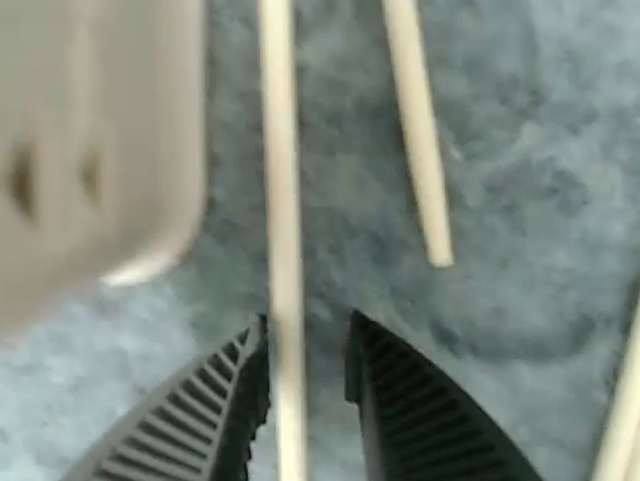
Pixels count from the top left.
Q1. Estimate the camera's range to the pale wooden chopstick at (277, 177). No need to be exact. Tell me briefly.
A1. From the viewpoint of this photo, the pale wooden chopstick at (277, 177) is 5 in away.

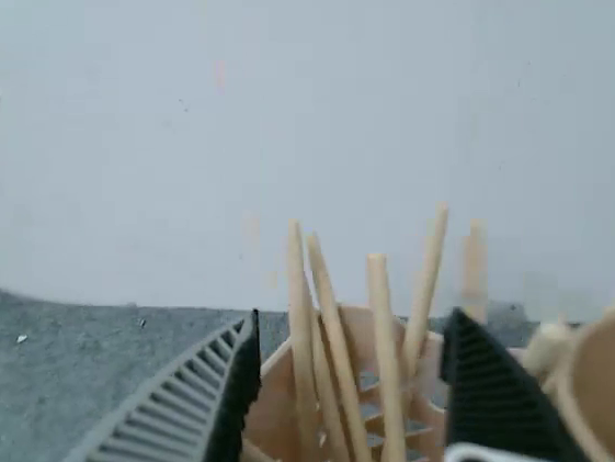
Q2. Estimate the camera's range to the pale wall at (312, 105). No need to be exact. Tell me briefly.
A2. From the viewpoint of this photo, the pale wall at (312, 105) is 13 in away.

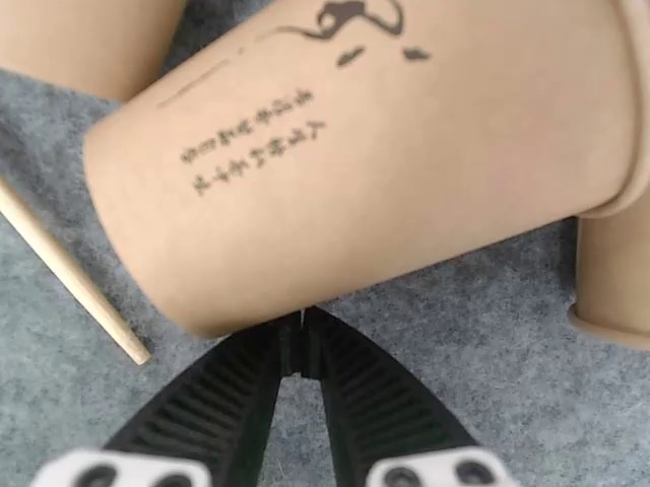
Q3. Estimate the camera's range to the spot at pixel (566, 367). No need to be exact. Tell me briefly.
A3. From the viewpoint of this photo, the spot at pixel (566, 367) is 6 in away.

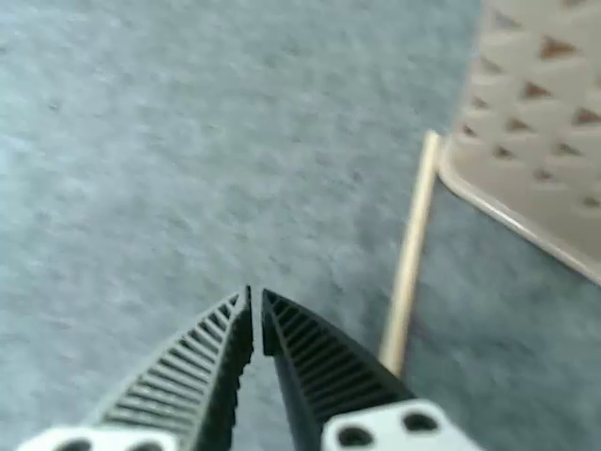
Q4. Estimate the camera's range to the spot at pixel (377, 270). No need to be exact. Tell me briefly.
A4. From the viewpoint of this photo, the spot at pixel (377, 270) is 6 in away.

